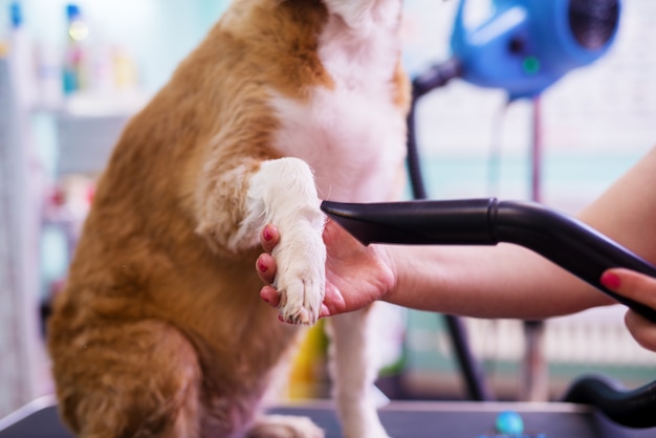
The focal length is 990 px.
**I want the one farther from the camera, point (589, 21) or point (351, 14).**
point (589, 21)

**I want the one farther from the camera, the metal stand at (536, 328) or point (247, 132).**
the metal stand at (536, 328)

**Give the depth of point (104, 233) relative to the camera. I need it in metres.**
1.43 m

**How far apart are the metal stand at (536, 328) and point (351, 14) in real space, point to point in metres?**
0.82 m

